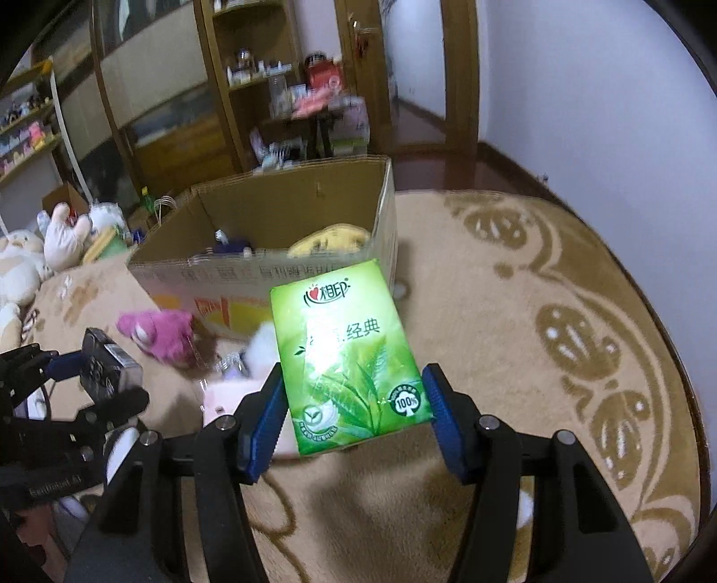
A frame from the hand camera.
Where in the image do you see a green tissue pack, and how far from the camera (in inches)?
[350, 359], 4.0 in
